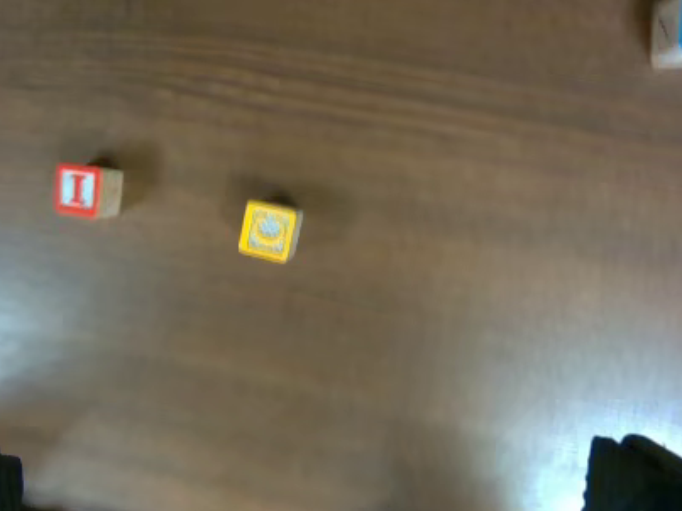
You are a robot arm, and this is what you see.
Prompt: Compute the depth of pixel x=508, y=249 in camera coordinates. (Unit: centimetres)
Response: Its depth is about 34.3 cm.

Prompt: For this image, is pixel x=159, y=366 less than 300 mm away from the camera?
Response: no

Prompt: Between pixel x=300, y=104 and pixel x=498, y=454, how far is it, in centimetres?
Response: Best guess: 25.3 cm.

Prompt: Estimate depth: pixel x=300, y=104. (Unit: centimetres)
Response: Roughly 34.1 cm.

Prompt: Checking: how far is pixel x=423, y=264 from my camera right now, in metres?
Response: That's 0.348 m.

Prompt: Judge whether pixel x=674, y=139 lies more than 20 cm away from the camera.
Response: yes

